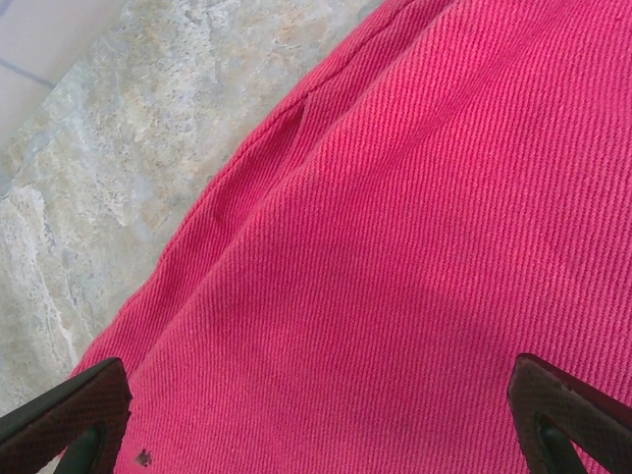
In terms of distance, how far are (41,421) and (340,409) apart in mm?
87

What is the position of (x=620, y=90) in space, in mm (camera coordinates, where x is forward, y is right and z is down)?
(101, 77, -37)

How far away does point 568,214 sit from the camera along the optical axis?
4.16 inches

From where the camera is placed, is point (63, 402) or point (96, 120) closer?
point (63, 402)

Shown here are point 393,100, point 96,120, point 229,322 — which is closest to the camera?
point 393,100

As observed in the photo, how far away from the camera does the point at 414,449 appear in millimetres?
122

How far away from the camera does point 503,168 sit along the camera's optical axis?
0.110 m

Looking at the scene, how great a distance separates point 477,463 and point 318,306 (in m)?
0.065

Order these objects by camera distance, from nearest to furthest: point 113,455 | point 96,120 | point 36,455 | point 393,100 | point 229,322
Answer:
point 36,455 → point 113,455 → point 393,100 → point 229,322 → point 96,120

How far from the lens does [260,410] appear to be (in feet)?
0.447

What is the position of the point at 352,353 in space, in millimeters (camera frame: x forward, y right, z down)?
(127, 11, 37)

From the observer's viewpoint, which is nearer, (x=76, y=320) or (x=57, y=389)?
(x=57, y=389)

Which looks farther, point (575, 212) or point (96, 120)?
point (96, 120)

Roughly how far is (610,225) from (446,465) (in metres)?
0.082

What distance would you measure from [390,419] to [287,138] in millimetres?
97

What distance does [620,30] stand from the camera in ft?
0.333

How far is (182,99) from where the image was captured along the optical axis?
164mm

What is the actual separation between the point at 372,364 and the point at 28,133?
0.202m

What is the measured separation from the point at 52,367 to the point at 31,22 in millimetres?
155

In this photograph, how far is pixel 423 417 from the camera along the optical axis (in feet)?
0.396

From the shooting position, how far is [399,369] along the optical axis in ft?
0.401

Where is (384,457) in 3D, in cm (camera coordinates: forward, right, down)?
(12.4, 2.2, 6.9)

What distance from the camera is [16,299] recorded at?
199mm
